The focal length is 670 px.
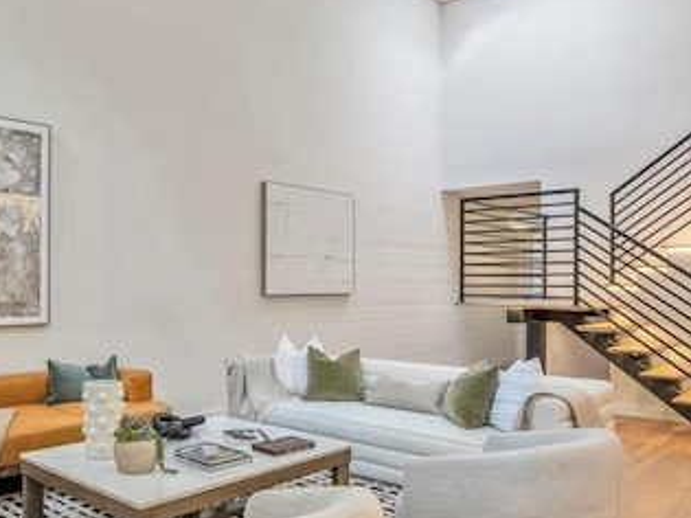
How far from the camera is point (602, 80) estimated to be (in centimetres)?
812

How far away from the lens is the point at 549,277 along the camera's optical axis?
8486mm

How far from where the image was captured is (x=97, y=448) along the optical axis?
9.72ft

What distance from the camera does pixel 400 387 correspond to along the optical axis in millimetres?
4574

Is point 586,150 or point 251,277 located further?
point 586,150

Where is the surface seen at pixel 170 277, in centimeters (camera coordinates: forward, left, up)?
(550, 148, -16)

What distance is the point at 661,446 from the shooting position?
19.0 ft

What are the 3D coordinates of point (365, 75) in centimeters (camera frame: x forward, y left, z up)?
(785, -17, 204)

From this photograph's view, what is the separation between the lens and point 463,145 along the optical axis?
901 centimetres

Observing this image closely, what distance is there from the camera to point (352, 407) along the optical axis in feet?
15.1

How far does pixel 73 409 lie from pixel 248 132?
3.21m

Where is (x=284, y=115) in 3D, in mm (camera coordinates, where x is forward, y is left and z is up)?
(6717, 635, 1403)

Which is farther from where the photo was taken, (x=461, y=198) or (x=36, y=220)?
(x=461, y=198)

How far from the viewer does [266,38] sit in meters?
6.53

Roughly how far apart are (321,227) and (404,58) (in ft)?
8.89

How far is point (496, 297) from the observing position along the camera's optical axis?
31.1ft

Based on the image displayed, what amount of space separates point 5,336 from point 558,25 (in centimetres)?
698

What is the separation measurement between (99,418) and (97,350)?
6.81 ft

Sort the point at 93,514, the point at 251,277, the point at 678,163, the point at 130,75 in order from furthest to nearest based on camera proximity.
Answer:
the point at 678,163 > the point at 251,277 > the point at 130,75 > the point at 93,514

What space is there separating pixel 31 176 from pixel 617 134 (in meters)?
6.20

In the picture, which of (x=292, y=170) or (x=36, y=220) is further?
(x=292, y=170)

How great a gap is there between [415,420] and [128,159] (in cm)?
296

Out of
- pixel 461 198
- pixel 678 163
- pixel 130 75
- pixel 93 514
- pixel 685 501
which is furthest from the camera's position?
pixel 461 198
